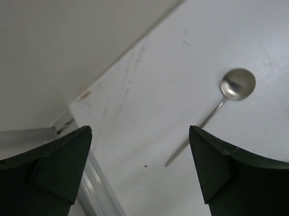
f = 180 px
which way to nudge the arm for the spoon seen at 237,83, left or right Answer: Going by the photo, right.
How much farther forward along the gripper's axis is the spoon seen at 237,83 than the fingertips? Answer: Still 132 millimeters.
